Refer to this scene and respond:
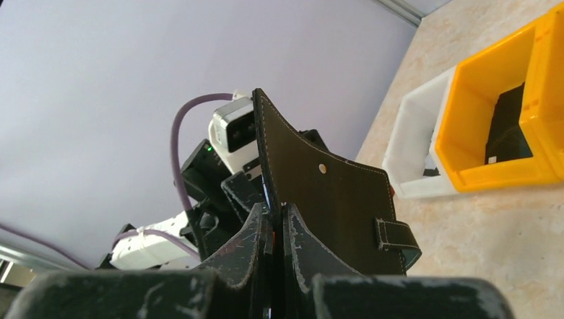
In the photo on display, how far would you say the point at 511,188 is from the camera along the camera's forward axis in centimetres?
36.3

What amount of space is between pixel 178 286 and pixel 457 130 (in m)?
0.451

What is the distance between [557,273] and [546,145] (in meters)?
0.120

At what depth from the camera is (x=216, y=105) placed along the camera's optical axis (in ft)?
2.671

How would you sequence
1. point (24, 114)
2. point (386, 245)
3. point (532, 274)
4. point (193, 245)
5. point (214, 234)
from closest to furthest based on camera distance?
point (386, 245)
point (532, 274)
point (214, 234)
point (193, 245)
point (24, 114)

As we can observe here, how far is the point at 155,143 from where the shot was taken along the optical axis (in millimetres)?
799

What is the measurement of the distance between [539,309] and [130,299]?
379 mm

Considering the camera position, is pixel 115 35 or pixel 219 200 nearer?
pixel 219 200

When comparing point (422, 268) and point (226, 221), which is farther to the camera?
point (422, 268)

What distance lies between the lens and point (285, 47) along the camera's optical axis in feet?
2.757

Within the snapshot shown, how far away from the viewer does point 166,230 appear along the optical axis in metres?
0.463

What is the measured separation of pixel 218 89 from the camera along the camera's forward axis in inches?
32.19

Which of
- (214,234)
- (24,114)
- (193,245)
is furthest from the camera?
(24,114)

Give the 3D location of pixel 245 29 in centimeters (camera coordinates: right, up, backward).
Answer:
(-9.5, 33.7, -82.0)

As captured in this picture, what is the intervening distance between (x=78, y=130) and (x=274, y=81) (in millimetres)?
504

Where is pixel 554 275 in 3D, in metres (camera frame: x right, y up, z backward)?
(0.255, -0.108, -0.282)

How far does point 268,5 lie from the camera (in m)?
0.826

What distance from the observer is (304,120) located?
0.861 meters

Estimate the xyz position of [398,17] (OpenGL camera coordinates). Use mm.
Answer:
(334, 404, -886)

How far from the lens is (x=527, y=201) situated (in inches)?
13.30

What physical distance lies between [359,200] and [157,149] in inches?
27.83

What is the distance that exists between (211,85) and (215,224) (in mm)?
517

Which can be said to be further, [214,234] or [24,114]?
[24,114]
